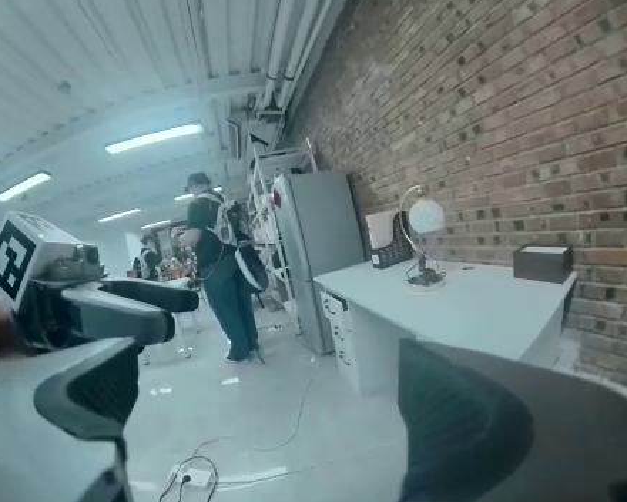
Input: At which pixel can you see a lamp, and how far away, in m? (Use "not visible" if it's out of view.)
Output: (x=425, y=217), 0.76 meters
